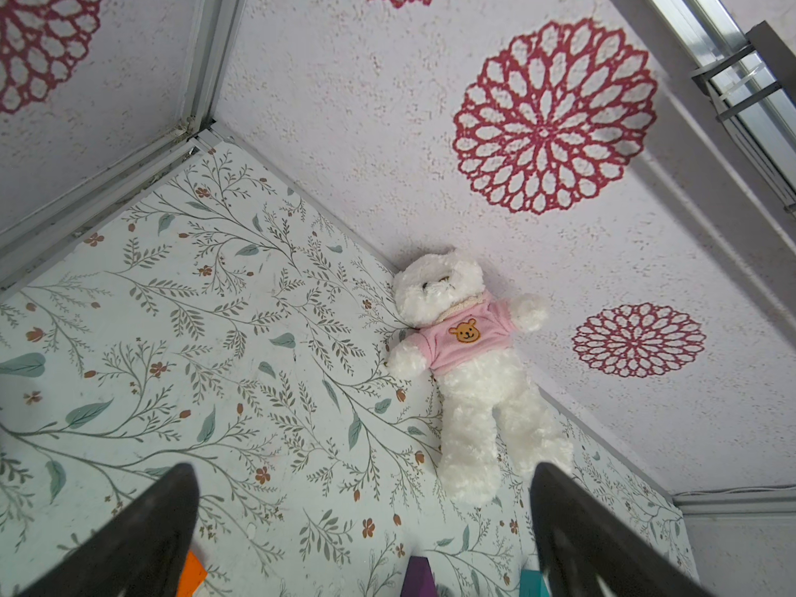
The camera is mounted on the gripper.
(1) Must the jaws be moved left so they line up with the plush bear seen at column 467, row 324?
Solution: No
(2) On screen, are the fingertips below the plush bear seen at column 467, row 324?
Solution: Yes
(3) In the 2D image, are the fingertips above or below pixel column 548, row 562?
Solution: Above
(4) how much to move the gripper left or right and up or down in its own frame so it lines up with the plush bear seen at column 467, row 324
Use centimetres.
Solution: right 13 and down 17
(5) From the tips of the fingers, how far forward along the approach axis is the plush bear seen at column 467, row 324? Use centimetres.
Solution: 33
